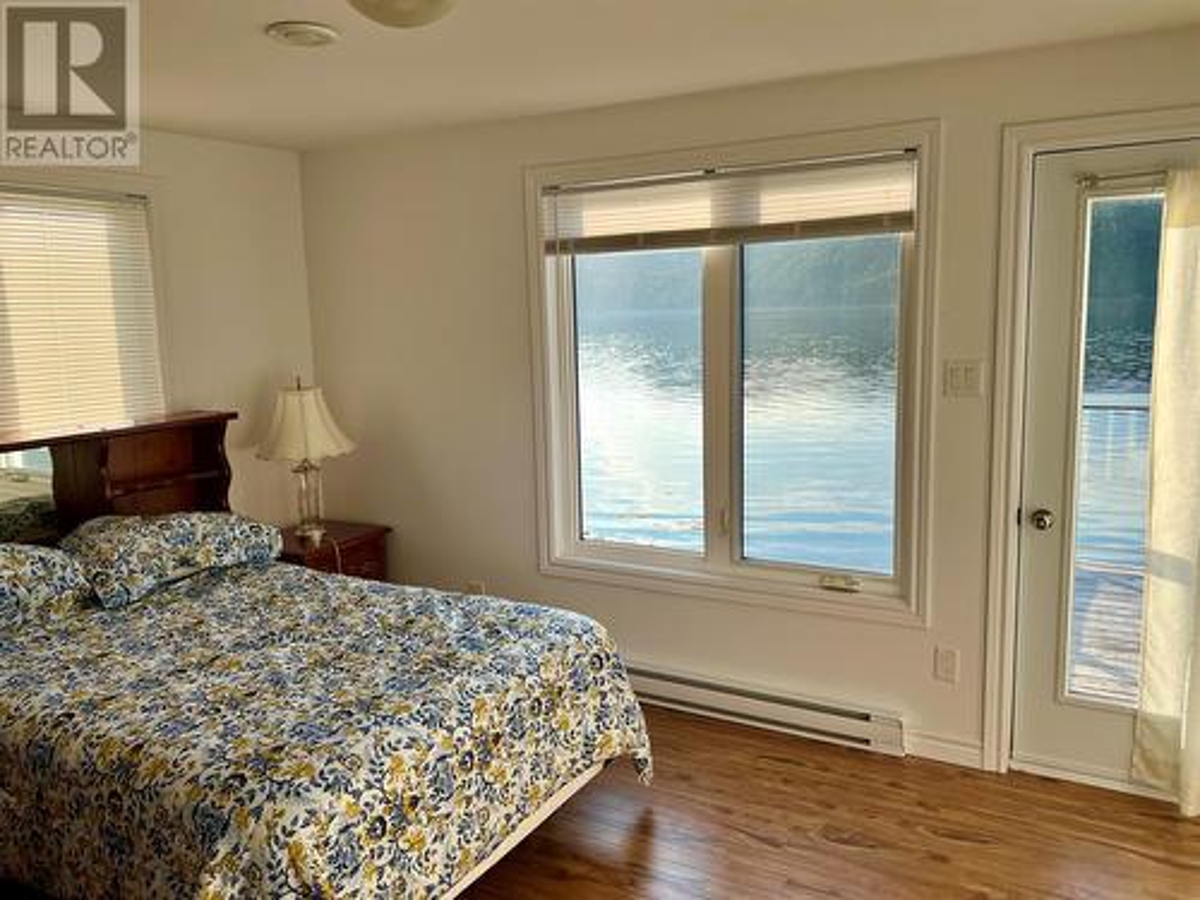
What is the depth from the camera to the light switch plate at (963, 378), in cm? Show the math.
Edge pixels: (942, 378), (984, 378)
Actual size across the line of sight ≈ 13.4 cm
Apparent size = 984 - 942 = 42 px
Focal length ≈ 930 px
Depth = focal length · actual size / apparent size = 930 · 13.4 / 42 = 296.7 cm
